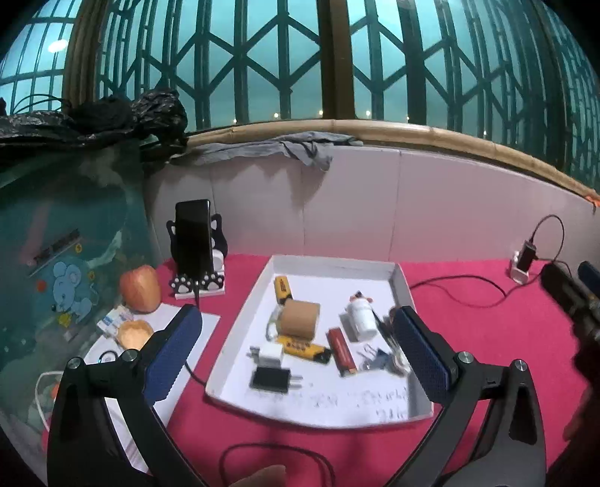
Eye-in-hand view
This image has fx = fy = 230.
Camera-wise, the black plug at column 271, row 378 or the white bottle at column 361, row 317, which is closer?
black plug

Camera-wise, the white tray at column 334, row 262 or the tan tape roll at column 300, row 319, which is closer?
tan tape roll

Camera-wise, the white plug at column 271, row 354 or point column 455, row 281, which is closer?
white plug at column 271, row 354

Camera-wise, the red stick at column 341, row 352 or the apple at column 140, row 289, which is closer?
red stick

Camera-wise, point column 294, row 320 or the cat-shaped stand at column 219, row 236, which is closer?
point column 294, row 320

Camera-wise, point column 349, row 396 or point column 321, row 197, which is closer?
point column 349, row 396

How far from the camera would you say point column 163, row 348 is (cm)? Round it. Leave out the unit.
7

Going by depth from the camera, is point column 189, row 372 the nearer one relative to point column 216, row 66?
Yes.

